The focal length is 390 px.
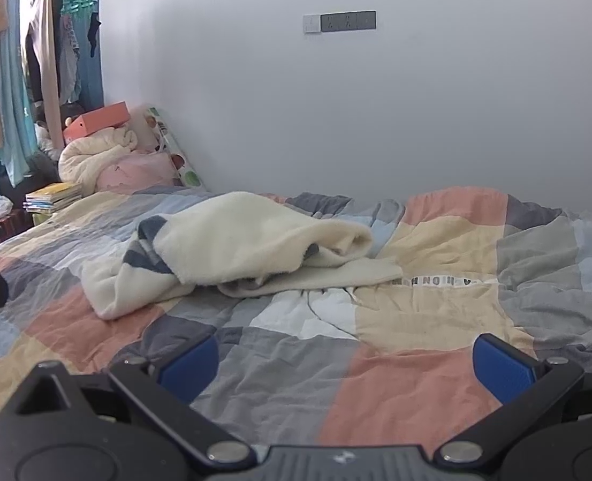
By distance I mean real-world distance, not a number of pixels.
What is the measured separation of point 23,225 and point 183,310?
6.327 feet

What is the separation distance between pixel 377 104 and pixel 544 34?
89.0 centimetres

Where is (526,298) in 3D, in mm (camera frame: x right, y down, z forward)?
(325, 83, 500)

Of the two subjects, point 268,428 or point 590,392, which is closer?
point 590,392

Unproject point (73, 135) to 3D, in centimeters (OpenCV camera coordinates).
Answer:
(-136.6, -62.6, 211.3)

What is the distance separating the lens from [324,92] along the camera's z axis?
1922 mm

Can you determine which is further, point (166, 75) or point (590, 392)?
point (166, 75)

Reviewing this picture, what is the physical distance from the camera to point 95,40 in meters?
2.016

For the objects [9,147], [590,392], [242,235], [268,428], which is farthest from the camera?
[9,147]

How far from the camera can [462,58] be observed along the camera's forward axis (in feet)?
5.237

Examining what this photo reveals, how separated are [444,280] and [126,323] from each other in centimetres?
53.2

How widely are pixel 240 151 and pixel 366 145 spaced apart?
0.729 metres

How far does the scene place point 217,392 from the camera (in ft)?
1.523

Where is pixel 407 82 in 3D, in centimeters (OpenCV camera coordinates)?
(51.0, -75.2, 174.5)

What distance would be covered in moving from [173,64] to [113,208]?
1388 millimetres

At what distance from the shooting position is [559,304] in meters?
0.463

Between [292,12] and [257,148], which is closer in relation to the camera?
[292,12]

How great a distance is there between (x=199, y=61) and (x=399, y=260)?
1.932m

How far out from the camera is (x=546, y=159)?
1.612m

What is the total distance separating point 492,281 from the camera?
56.5 centimetres

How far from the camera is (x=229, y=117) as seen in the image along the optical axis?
2.181 m

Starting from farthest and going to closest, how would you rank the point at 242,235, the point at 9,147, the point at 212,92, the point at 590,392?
the point at 212,92 → the point at 9,147 → the point at 242,235 → the point at 590,392

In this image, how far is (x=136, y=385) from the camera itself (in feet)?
0.261
